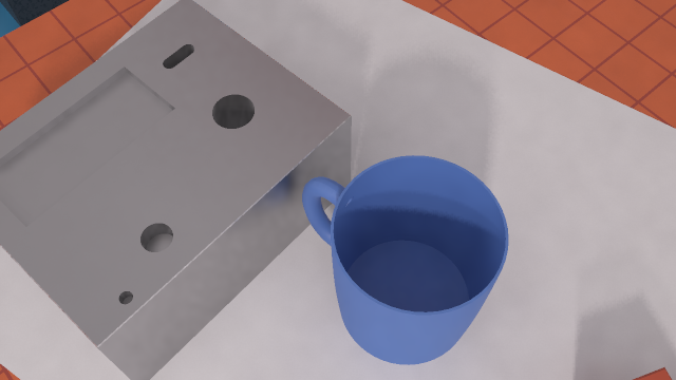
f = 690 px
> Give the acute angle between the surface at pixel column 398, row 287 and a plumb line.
90 deg
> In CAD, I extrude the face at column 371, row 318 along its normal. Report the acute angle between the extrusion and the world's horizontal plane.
1 deg
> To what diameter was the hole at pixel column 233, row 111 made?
1 inch
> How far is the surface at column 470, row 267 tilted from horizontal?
86 deg
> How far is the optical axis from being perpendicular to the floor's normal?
60 deg
